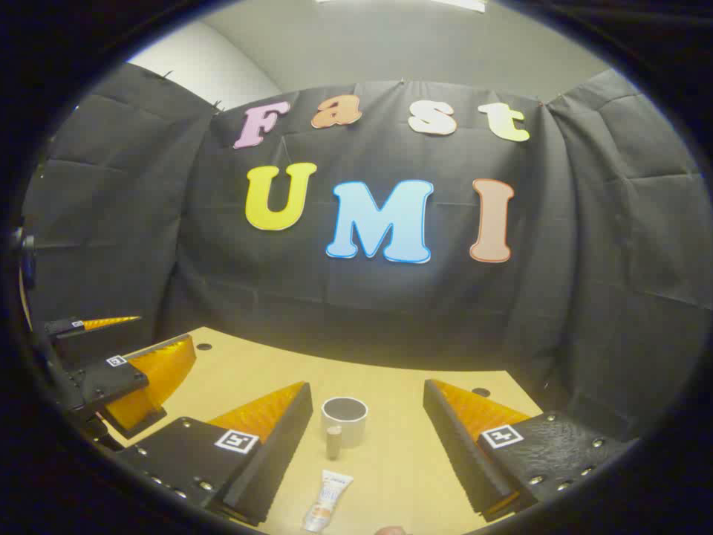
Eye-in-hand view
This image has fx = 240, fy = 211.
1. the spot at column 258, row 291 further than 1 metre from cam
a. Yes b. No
b
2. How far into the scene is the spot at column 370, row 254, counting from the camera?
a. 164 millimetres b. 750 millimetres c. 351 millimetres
b
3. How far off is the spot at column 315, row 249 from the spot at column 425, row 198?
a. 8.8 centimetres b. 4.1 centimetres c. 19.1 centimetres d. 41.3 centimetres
d
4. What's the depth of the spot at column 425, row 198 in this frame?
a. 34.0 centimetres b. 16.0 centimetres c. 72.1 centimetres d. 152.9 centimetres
c
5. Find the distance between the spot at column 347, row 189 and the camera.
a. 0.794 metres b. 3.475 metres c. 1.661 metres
a
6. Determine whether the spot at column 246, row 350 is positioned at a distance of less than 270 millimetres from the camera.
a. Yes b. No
b
